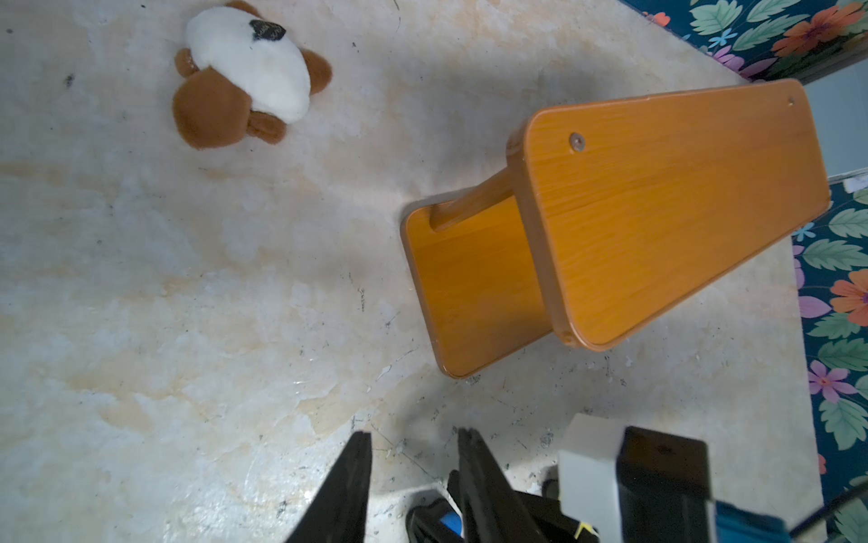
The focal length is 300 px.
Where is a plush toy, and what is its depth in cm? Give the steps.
Location: (248, 87)
Opposite edges: (189, 144), (279, 25)
Size in the image = sqrt((279 - 189)**2 + (144 - 25)**2) = 149 px
Real size ~ 9.2 cm
Depth = focal length * real size / size in the image = 300 * 9.2 / 149 = 18.5 cm
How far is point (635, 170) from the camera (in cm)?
14.0
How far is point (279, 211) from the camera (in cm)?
21.7
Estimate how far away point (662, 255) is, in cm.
14.1
